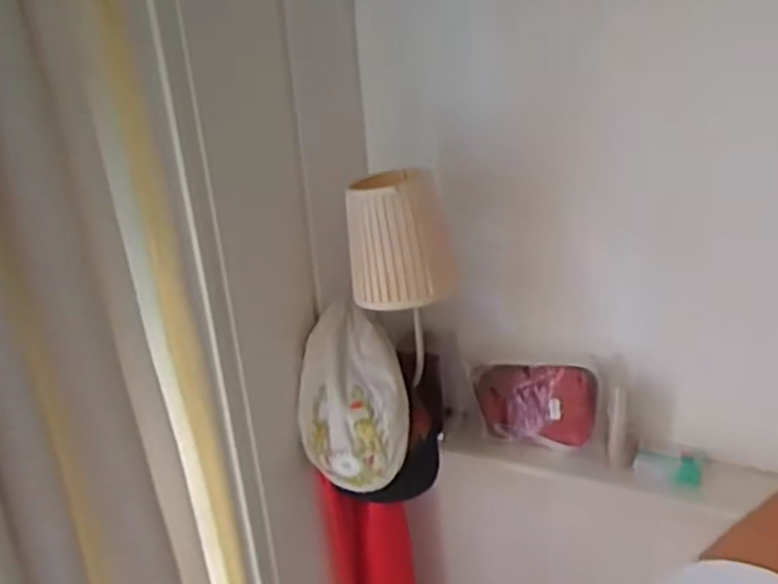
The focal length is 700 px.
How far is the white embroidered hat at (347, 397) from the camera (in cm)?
100.6
